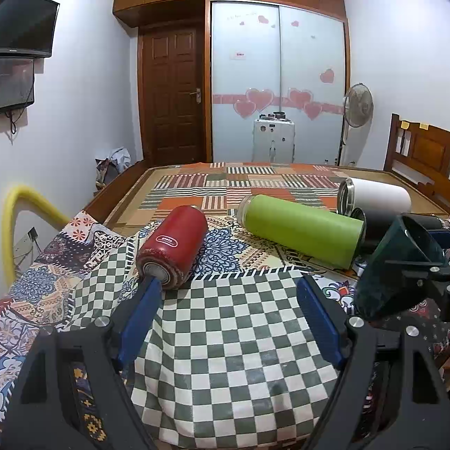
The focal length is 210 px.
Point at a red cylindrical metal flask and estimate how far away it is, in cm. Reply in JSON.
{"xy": [166, 258], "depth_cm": 19.8}
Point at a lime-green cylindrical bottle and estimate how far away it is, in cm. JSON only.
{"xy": [322, 234], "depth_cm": 23.5}
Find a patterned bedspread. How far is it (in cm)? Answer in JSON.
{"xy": [230, 369], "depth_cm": 14.4}
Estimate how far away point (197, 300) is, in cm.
21.4
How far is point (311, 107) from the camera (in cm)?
187.6
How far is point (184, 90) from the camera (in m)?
2.219
